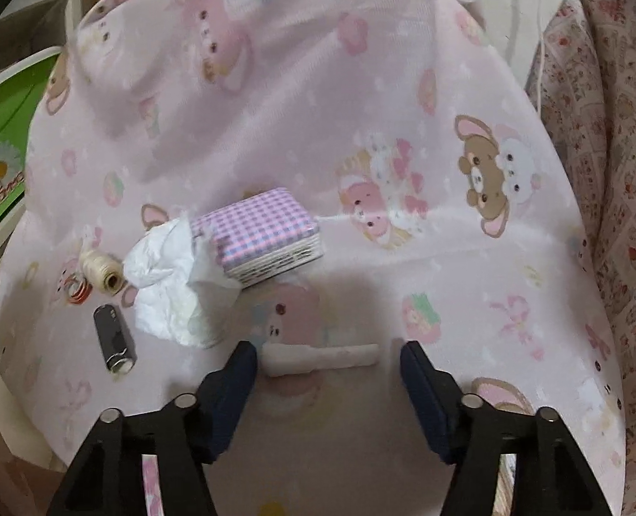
nearest to cam (point <212, 384>|point <379, 306>) = point <212, 384>
camera-nearest of point <469, 330> and point <318, 465> = point <318, 465>
sensor-to-point <498, 340> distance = 12.2 centimetres
d(point <212, 384>, point <498, 340>) = 13.9 centimetres
Euclidean point <318, 465>–point <242, 56> = 20.3 centimetres
dist point <217, 263> to point <469, 330> = 13.1 centimetres
depth at point <242, 56> = 12.3 centimetres
